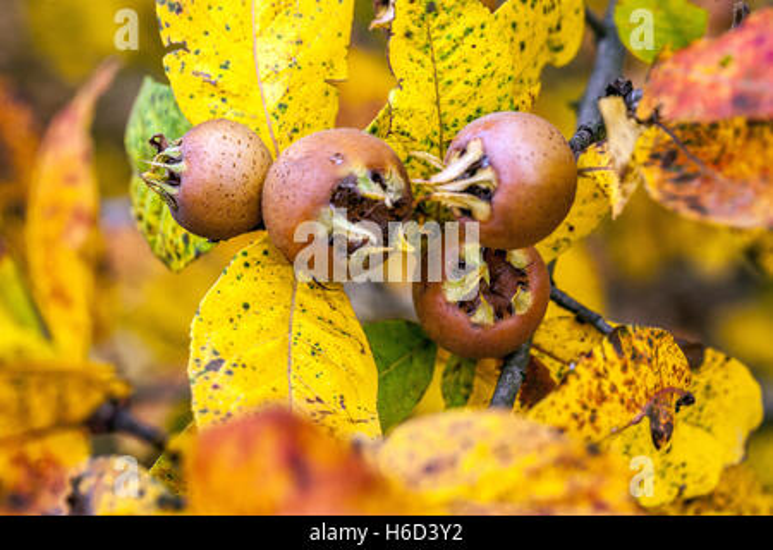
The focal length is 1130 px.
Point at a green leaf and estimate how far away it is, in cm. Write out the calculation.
Pixel: (143, 198)
Edges: (145, 79), (172, 270)
Size in the image = sqrt((172 - 145)^2 + (270 - 79)^2) = 193 px
Physical size ≈ 5.7 cm
Distance = focal length * physical size / size in the image = 1130 * 5.7 / 193 = 33.4 cm
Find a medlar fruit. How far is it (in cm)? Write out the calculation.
Pixel: (507, 179)
Edges: (426, 181), (576, 184)
Size in the image = sqrt((576 - 426)^2 + (184 - 181)^2) = 150 px
Physical size ≈ 3.3 cm
Distance = focal length * physical size / size in the image = 1130 * 3.3 / 150 = 24.9 cm
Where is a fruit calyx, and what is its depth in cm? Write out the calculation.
Pixel: (366, 208)
Edges: (330, 238), (402, 179)
Size in the image = sqrt((402 - 330)^2 + (238 - 179)^2) = 93 px
Physical size ≈ 2.1 cm
Distance = focal length * physical size / size in the image = 1130 * 2.1 / 93 = 25.5 cm
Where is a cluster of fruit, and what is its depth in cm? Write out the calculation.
Pixel: (382, 195)
Edges: (152, 164), (550, 232)
Size in the image = sqrt((550 - 152)^2 + (232 - 164)^2) = 404 px
Physical size ≈ 9.2 cm
Distance = focal length * physical size / size in the image = 1130 * 9.2 / 404 = 25.7 cm
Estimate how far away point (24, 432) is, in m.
0.34
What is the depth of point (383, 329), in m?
0.33
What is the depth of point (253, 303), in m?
0.27
